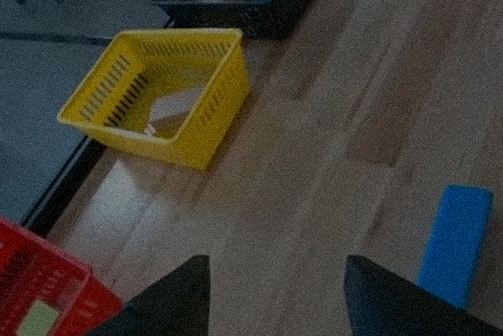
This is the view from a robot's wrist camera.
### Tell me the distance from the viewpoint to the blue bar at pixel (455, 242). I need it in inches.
8.6

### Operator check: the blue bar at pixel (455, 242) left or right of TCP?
right

